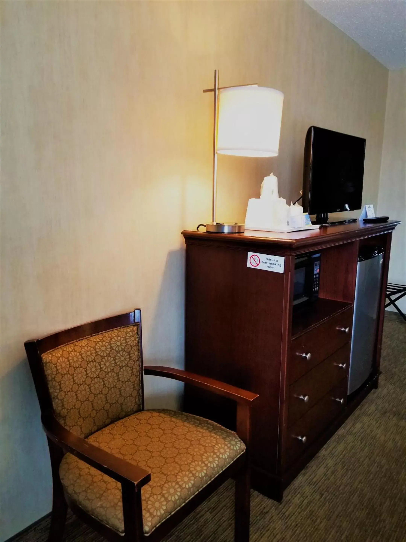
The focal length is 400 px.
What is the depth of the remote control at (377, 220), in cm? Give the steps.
Opposite edges: (362, 220), (388, 219)
Physical span across the view ≈ 16.5 cm
Span in the image = sqrt((388 - 362)^2 + (220 - 219)^2) = 26 px
Depth = focal length * physical span / span in the image = 400 * 16.5 / 26 = 253.8 cm
